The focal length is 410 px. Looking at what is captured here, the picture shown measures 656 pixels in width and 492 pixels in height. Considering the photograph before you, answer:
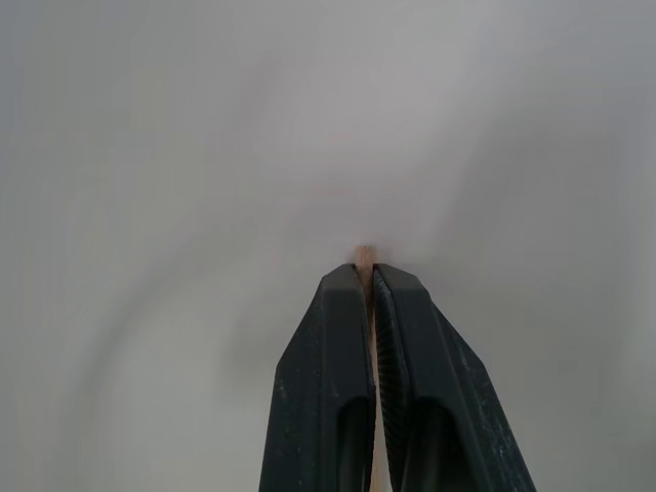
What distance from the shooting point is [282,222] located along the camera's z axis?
10.8 centimetres

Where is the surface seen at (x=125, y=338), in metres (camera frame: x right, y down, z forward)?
(-0.057, 0.026, 0.114)

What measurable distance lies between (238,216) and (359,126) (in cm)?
4.0

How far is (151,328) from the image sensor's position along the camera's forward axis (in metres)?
0.113

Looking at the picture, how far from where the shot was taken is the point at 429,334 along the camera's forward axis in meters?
0.069

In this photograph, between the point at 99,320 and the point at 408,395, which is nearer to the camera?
the point at 408,395

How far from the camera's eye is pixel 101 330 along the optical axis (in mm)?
114

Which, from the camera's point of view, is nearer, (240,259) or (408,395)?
(408,395)

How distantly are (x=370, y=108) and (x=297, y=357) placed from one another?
0.069 m

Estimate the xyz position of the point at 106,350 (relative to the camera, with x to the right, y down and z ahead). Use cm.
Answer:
(-6.3, 2.9, 11.4)

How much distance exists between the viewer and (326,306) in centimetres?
7.3

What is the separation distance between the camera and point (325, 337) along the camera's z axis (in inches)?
2.66

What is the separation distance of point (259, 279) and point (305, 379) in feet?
0.162

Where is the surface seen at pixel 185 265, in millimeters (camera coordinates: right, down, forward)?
(-39, 5, 111)

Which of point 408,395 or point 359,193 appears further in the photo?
point 359,193

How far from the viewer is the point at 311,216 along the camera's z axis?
107mm

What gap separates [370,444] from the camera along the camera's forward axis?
66 mm

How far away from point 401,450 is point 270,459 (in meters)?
0.023

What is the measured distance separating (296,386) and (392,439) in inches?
0.87

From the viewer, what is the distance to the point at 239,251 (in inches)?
4.30
